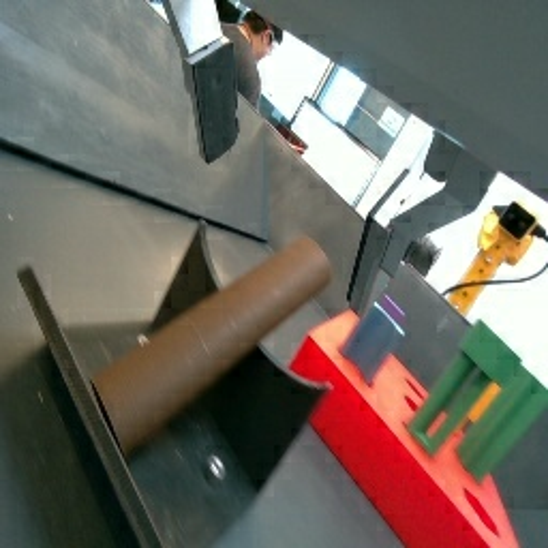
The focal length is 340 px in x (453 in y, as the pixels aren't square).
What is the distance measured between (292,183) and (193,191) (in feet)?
0.847

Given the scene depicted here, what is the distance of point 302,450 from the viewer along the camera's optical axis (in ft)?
0.908

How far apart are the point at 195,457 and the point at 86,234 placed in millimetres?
176

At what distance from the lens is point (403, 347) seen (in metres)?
0.566

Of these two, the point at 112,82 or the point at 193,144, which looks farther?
the point at 193,144

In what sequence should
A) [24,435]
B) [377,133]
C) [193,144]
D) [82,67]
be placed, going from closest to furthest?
[24,435]
[82,67]
[193,144]
[377,133]

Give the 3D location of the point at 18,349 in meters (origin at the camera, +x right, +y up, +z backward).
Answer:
(-0.128, -0.029, -0.169)

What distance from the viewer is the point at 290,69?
11.912 feet

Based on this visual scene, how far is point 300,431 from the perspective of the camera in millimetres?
192

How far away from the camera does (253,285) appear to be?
0.201 m

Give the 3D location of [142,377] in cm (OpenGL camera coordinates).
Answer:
(-5.9, -3.7, -15.7)

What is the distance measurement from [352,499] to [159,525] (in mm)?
183

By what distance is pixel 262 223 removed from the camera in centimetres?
66.4

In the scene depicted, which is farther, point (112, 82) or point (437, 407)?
point (112, 82)

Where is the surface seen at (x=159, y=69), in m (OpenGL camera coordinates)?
(-0.146, 0.207, -0.447)

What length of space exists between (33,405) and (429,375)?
0.547 meters

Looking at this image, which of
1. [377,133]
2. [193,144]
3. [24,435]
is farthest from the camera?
[377,133]

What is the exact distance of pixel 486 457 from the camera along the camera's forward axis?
1.124ft

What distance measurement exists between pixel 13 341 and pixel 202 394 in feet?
0.354

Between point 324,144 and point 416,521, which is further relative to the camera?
point 324,144

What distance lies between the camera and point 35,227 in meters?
0.241

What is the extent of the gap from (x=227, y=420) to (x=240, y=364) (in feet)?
0.095

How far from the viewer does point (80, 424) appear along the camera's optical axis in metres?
0.164
